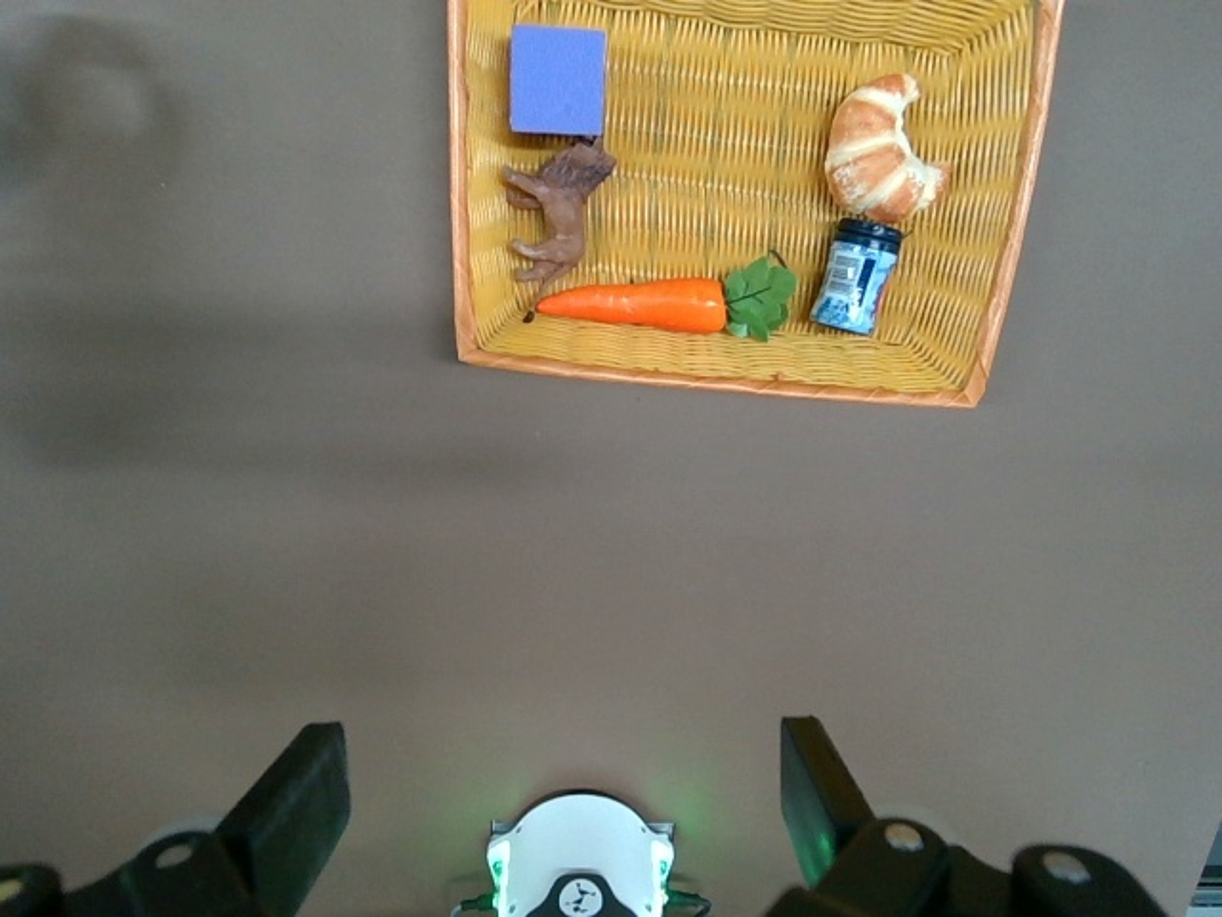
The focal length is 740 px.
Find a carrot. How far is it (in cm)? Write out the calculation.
Pixel: (684, 304)
Endpoints: (537, 304), (726, 304)
Apparent size = 726 - 537 = 189 px
True size ≈ 14.2 cm
Depth = focal length * true size / apparent size = 740 * 14.2 / 189 = 55.6 cm
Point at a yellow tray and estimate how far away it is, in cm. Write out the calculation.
Pixel: (728, 90)
Endpoints: (451, 203), (1028, 203)
Apparent size = 1028 - 451 = 577 px
True size ≈ 39.6 cm
Depth = focal length * true size / apparent size = 740 * 39.6 / 577 = 50.8 cm
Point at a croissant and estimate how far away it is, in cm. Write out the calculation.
Pixel: (881, 180)
Endpoints: (856, 91), (904, 218)
Apparent size = sqrt((904 - 856)^2 + (218 - 91)^2) = 136 px
True size ≈ 9.3 cm
Depth = focal length * true size / apparent size = 740 * 9.3 / 136 = 50.6 cm
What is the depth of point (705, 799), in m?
0.736
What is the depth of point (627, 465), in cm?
62.2
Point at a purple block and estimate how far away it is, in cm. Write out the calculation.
Pixel: (558, 65)
Endpoints: (511, 78), (604, 82)
Apparent size = sqrt((604 - 511)^2 + (82 - 78)^2) = 93 px
True size ≈ 5.9 cm
Depth = focal length * true size / apparent size = 740 * 5.9 / 93 = 46.9 cm
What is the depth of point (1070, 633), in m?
0.689
